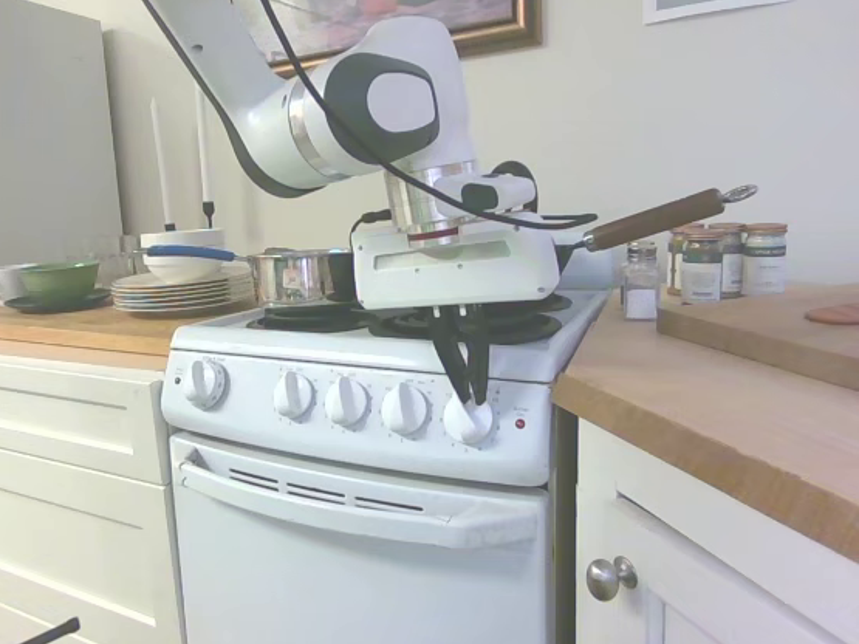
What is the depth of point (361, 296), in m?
0.619
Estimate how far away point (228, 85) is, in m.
0.515
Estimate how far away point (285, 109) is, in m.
0.487
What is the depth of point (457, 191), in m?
0.515
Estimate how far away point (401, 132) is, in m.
0.464
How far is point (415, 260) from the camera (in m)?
0.576
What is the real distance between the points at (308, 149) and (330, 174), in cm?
2.9
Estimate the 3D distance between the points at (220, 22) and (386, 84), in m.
0.154
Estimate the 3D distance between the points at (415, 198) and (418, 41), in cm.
12.9
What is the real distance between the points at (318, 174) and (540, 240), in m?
0.191
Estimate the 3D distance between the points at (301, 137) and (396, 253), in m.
0.160
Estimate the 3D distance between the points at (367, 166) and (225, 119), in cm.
14.9
